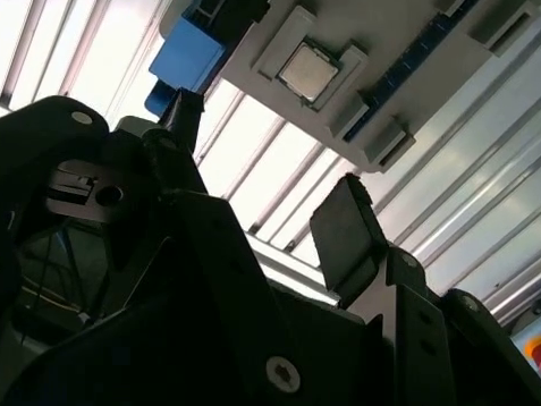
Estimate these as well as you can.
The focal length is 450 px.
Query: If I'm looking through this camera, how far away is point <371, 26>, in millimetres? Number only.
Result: 313
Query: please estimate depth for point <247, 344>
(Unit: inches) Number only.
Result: 2.6
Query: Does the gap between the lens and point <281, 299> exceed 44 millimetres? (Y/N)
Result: Y
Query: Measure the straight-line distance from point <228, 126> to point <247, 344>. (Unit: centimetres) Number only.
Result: 31.0
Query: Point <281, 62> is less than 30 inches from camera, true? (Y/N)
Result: Y
